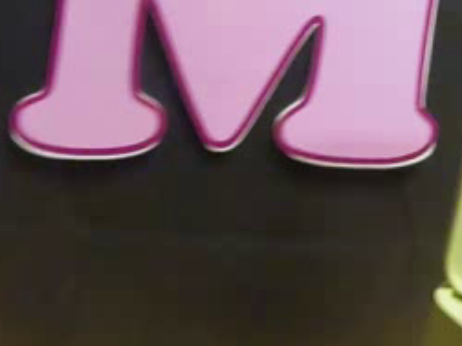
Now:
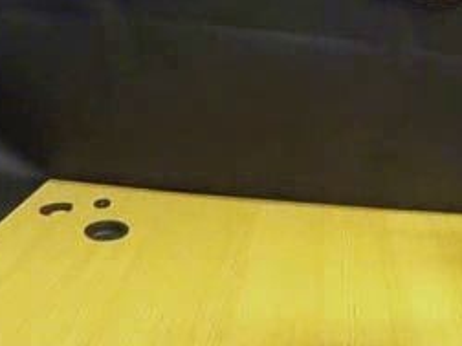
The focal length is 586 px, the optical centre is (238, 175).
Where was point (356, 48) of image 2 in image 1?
out of view
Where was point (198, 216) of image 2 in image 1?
out of view
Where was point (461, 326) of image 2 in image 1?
out of view
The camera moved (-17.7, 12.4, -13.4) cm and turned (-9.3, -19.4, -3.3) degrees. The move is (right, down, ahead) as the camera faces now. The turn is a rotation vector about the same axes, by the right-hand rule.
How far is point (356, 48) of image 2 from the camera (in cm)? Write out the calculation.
Same point in image 1: out of view, so can't triangulate
Estimated depth ~ 63.3 cm
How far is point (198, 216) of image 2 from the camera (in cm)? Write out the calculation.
Same point in image 1: out of view, so can't triangulate
Estimated depth ~ 75.2 cm
